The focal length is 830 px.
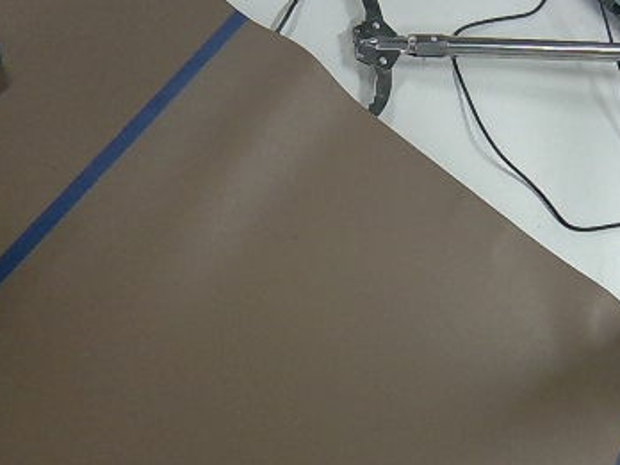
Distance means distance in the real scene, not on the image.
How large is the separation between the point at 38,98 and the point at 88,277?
0.116 meters

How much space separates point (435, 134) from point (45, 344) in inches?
15.76

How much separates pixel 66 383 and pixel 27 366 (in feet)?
0.073

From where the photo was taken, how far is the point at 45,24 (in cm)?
54.6

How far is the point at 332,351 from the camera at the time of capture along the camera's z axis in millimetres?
523

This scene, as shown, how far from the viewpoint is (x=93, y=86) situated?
0.541 meters

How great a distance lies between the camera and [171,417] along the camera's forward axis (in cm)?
48.0

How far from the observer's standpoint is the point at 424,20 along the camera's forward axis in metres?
0.787

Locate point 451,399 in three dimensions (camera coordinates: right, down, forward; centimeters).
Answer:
(9.3, 11.0, 53.4)

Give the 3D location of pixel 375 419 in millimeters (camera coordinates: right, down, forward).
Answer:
(41, 118, 515)

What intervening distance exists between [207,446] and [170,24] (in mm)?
279

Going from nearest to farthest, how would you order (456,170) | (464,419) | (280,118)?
(464,419)
(280,118)
(456,170)

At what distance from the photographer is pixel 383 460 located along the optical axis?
0.506m

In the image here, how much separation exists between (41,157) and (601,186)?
0.513 m

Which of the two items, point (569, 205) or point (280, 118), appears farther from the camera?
point (569, 205)

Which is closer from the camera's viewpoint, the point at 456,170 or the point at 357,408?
the point at 357,408

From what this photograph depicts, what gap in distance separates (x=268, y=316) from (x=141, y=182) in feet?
0.369

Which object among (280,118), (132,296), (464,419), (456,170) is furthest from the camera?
(456,170)

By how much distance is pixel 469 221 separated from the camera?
0.588 metres

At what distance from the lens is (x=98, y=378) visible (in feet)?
1.564

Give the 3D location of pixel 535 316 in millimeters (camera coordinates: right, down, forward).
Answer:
(161, 60, 576)

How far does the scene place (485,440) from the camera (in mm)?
531
